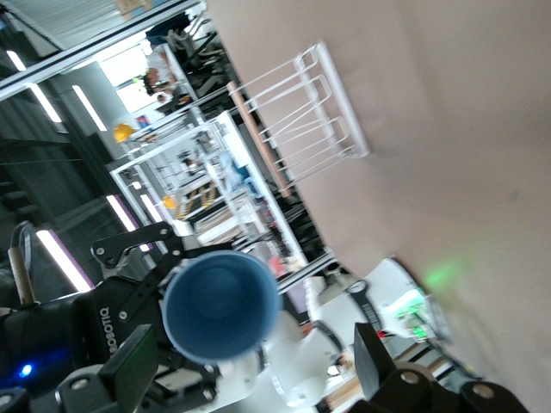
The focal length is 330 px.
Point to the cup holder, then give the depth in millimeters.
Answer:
(301, 113), 889 millimeters

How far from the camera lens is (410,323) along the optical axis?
869 millimetres

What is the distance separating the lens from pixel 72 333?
216 millimetres

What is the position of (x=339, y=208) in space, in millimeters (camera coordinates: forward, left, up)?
(1081, -200, -3)

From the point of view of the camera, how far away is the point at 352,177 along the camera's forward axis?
2.736 ft

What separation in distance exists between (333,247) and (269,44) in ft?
2.99

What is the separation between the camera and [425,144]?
497mm

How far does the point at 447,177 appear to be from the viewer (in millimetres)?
491

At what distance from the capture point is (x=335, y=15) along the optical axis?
528 millimetres

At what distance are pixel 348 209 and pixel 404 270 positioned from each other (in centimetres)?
25.2

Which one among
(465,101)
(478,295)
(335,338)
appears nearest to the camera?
(465,101)

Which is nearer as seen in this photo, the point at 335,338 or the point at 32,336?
the point at 32,336

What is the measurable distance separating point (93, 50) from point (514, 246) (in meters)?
1.43

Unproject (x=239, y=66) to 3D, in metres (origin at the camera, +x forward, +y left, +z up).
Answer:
(1.290, 0.147, 0.549)

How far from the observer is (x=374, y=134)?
0.62 metres

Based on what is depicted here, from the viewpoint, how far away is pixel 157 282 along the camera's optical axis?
243 millimetres

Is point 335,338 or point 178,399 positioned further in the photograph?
point 335,338

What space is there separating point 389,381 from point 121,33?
1511 millimetres
